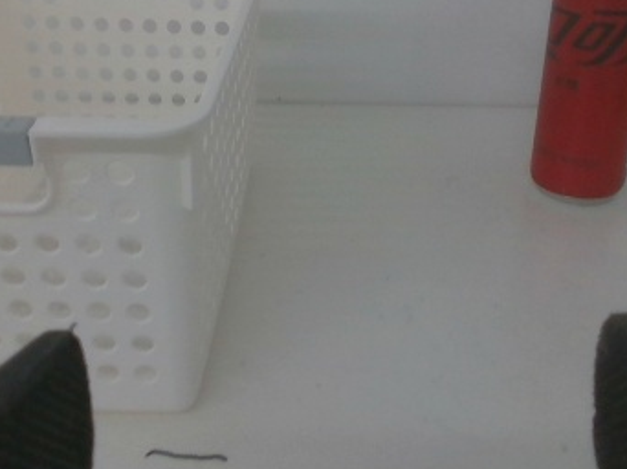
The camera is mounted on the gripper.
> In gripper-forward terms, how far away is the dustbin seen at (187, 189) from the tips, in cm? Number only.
16.5
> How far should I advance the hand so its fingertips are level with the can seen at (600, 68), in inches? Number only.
13.5
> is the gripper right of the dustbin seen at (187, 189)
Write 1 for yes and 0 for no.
1
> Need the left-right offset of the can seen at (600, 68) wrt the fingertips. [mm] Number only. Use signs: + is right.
153
